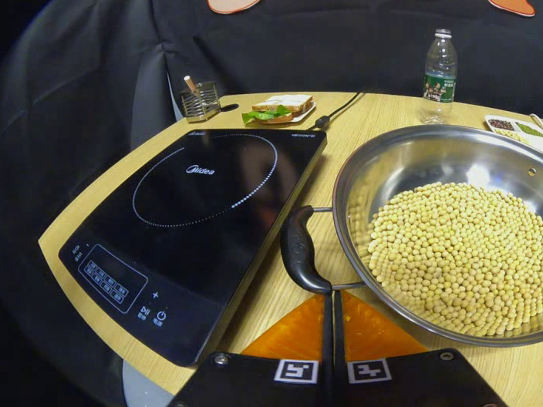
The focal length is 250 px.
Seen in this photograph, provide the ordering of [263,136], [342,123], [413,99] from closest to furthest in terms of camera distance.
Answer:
[263,136]
[342,123]
[413,99]

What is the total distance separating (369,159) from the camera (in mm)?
228

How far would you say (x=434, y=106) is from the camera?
33.8cm

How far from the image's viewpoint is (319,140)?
296 millimetres

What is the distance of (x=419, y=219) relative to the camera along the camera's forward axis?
0.681ft

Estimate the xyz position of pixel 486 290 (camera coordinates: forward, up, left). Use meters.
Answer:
(0.129, -0.086, -0.163)

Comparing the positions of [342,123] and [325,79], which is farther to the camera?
[325,79]

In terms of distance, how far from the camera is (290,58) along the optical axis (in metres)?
0.62

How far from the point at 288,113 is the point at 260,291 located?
1.187 ft

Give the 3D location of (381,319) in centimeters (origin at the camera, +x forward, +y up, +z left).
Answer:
(10.2, -6.8, -5.0)

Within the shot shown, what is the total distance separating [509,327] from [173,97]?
1029mm

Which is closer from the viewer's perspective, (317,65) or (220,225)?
(220,225)

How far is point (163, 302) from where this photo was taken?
0.16m

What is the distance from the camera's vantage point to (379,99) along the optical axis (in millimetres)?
512

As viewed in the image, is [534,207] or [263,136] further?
[263,136]

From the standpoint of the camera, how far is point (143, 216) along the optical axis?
248 millimetres

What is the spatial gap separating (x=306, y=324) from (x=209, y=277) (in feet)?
0.30

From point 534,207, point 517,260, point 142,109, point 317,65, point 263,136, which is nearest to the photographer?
point 517,260

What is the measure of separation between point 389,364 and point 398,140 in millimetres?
247

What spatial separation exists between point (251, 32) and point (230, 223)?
0.73 meters

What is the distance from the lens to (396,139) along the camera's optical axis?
235 mm

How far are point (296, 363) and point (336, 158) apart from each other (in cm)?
32.2

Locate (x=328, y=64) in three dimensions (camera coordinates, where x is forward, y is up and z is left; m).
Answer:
(0.591, 0.454, -0.141)
